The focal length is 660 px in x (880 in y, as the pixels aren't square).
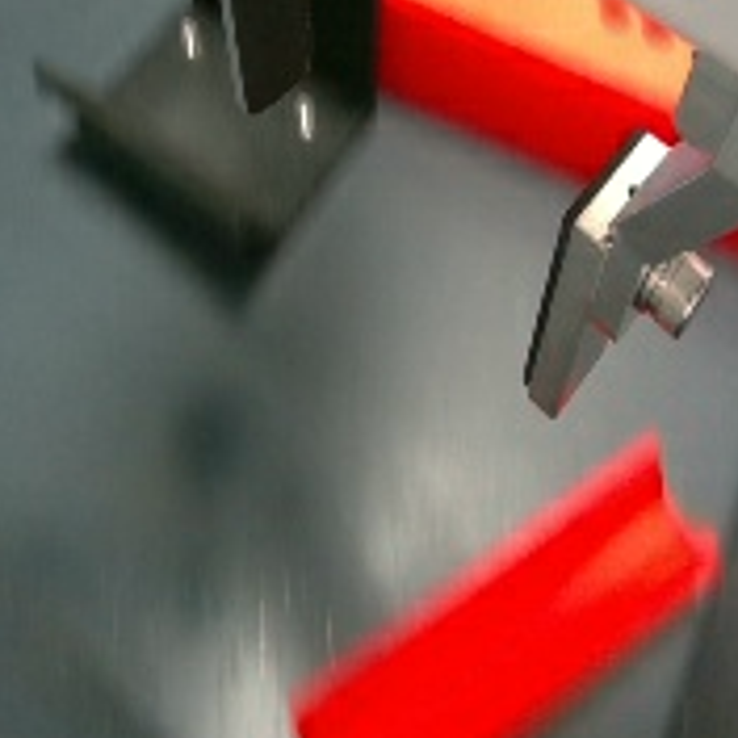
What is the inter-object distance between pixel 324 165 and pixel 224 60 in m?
0.077

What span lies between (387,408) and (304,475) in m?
0.040

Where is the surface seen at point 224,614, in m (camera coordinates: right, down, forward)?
(-0.052, 0.066, 0.237)

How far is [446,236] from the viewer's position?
0.305 meters

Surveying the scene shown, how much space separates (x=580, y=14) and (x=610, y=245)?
0.730 feet

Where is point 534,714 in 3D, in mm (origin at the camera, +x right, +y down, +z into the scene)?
(52, 81, 207)

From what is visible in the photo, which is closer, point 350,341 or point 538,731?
point 538,731

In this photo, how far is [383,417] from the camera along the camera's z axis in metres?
0.269

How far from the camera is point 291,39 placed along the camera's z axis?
0.548ft

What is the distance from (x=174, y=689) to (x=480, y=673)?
0.104 metres

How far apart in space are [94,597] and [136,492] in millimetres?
32

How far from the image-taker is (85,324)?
0.281m

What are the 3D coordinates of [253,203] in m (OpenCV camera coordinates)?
(-0.053, -0.058, 0.300)

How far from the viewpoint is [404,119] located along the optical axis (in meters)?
0.334

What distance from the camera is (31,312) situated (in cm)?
28.3

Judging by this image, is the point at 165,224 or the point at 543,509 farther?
the point at 165,224

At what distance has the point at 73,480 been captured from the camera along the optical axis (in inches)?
10.03

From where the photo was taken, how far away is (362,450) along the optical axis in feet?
0.863

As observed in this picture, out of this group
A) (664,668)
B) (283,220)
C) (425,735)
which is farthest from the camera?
(283,220)

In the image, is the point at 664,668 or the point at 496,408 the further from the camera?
the point at 496,408

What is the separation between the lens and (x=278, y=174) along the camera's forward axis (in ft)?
1.010

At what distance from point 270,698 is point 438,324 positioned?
0.132 meters

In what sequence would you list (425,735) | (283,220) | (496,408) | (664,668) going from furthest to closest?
(283,220) > (496,408) > (664,668) > (425,735)
